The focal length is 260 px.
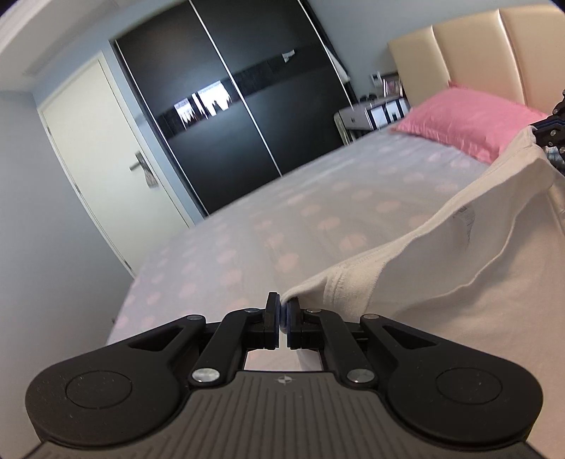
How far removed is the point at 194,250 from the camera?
106.7cm

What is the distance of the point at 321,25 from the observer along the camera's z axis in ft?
6.110

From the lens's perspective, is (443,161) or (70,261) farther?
(70,261)

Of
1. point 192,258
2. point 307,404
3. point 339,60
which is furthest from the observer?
point 339,60

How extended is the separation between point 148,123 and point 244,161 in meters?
0.923

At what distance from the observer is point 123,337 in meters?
0.716

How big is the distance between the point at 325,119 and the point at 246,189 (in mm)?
957

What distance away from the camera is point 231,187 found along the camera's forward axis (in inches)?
89.82

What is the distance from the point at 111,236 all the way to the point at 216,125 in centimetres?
142.9

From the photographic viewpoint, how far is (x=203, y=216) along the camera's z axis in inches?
89.28

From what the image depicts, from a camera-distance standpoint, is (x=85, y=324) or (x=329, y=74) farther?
(x=329, y=74)

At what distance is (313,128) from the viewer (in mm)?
2223

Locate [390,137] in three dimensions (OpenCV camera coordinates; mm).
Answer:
(548, -513, 1222)

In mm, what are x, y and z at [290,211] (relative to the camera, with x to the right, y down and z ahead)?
(21, -93, 957)

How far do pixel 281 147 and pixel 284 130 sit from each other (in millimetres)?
152

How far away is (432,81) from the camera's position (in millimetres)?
1140

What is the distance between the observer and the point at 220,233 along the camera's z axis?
109.9cm

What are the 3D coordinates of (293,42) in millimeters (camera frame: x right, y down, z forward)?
(87, -1732, 1881)

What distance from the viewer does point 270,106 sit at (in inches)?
81.95

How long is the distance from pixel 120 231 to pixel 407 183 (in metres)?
2.369

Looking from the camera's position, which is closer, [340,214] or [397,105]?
[340,214]

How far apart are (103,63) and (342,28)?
2094mm

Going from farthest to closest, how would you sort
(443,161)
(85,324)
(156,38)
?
1. (156,38)
2. (85,324)
3. (443,161)
